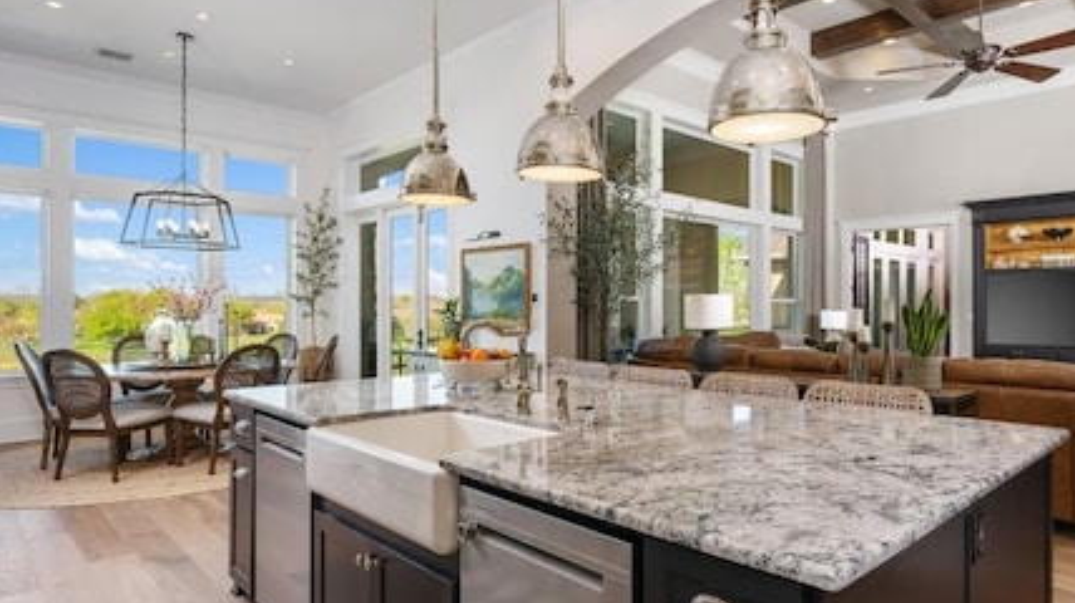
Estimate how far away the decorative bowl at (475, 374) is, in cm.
292.6
